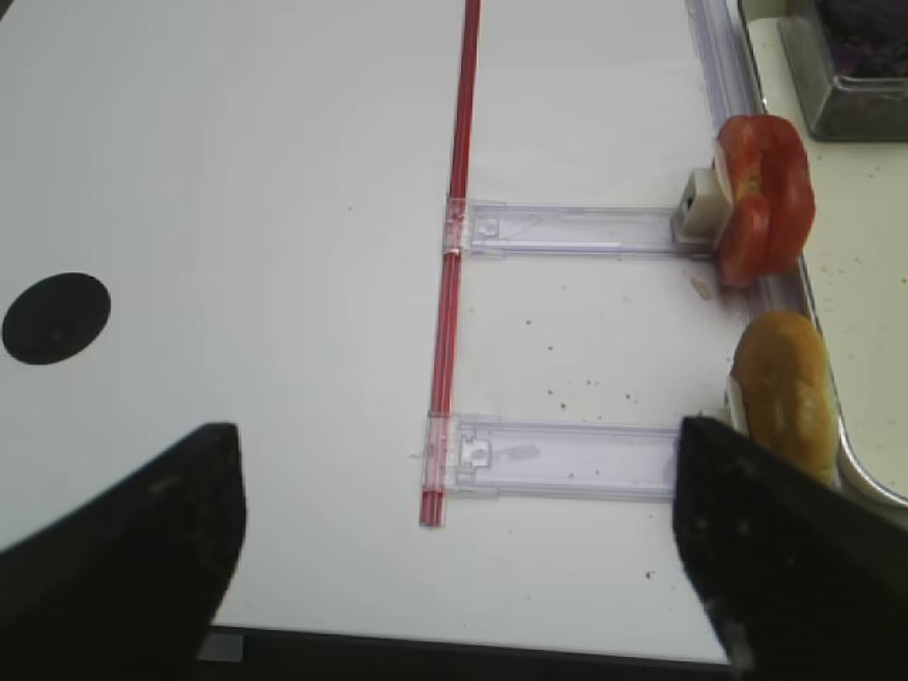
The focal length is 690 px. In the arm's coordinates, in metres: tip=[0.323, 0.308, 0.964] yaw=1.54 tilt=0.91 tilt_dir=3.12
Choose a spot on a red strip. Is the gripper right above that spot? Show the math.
Red strip: pixel (433, 497)
Spot straight below the gripper: (462, 622)
Gap right in the picture ≈ -0.013 m
Gap up in the picture ≈ 0.054 m
Picture right, in the arm's axes = (cos(yaw), sin(yaw)) = (cos(1.54), sin(1.54)) = (0.031, 1.000)
Picture up, in the arm's axes = (-sin(yaw), cos(yaw)) = (-1.000, 0.031)
Move = gap right × picture right + gap up × picture up = -0.013 × (0.031, 1.000) + 0.054 × (-1.000, 0.031) = (-0.054, -0.011) m
New position = tip + move = (0.323, 0.308) + (-0.054, -0.011) = (0.269, 0.297) m
Distance to move = √((-0.054)² + (-0.011)²) = 0.055 m
Lined up (within 0.02 m)? 0.055 ≥ 0.02, so no
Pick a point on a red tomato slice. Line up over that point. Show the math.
Red tomato slice: pixel (742, 248)
Spot straight below the gripper: (462, 622)
Gap right in the picture ≈ 0.138 m
Gap up in the picture ≈ 0.159 m
Picture right, in the arm's axes = (cos(yaw), sin(yaw)) = (cos(1.54), sin(1.54)) = (0.031, 1.000)
Picture up, in the arm's axes = (-sin(yaw), cos(yaw)) = (-1.000, 0.031)
Move = gap right × picture right + gap up × picture up = 0.138 × (0.031, 1.000) + 0.159 × (-1.000, 0.031) = (-0.155, 0.143) m
New position = tip + move = (0.323, 0.308) + (-0.155, 0.143) = (0.168, 0.451) m
Distance to move = √((-0.155)² + 0.143²) = 0.211 m
Lined up to begin with (within 0.02 m)? 0.211 ≥ 0.02, so no
